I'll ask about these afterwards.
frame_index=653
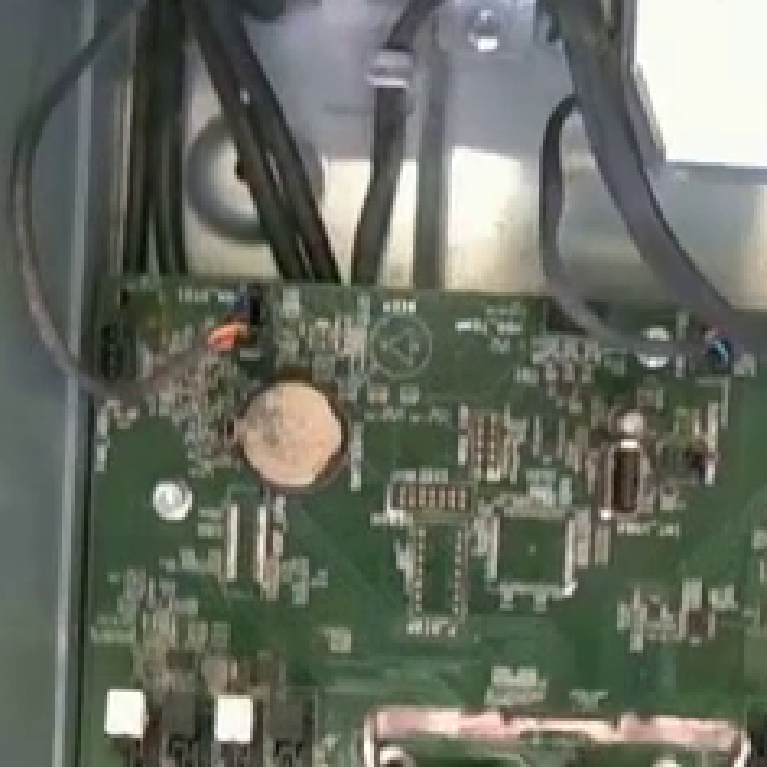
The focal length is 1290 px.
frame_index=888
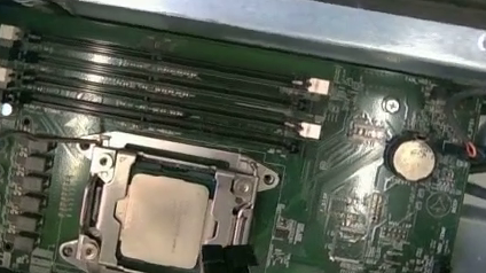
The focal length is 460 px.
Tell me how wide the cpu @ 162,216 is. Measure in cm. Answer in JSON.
{"result_cm": 4.4}
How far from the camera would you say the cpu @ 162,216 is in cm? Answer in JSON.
{"result_cm": 22.5}
